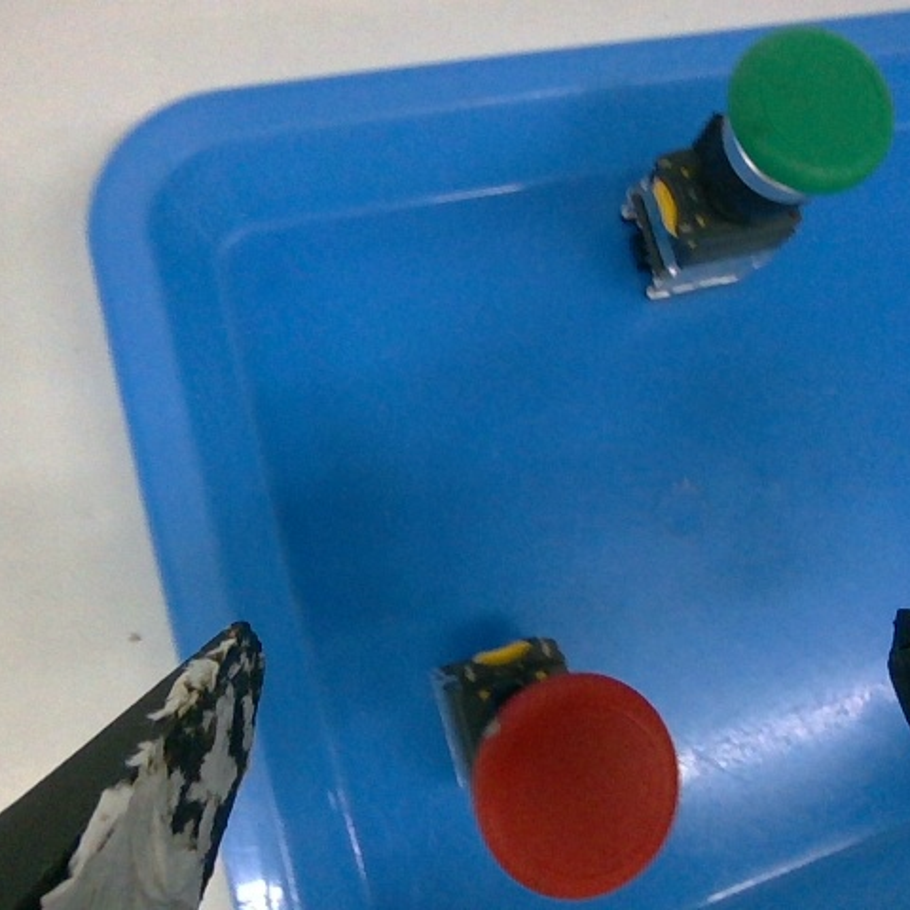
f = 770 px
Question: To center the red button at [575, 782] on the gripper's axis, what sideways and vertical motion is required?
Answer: right: 0.1 inches, down: 1.8 inches

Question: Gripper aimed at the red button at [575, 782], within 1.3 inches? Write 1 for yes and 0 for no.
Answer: 0

